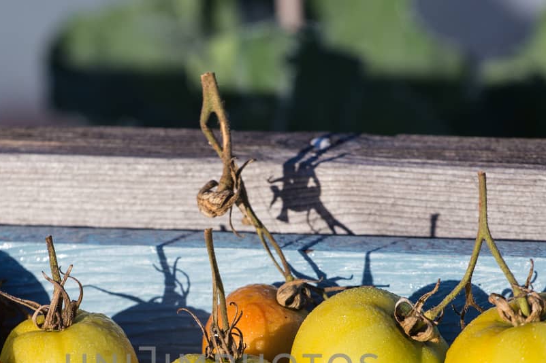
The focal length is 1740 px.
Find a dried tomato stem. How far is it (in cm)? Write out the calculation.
Position in the image: (232, 176)
Endpoints: (201, 74), (284, 281)
Apparent size = sqrt((284 - 201)^2 + (281 - 74)^2) = 223 px
True size: about 7.8 cm
Depth = focal length * true size / apparent size = 1740 * 7.8 / 223 = 60.9 cm
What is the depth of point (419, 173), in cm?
66.3
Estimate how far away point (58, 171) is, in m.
0.680
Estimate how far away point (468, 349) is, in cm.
56.9
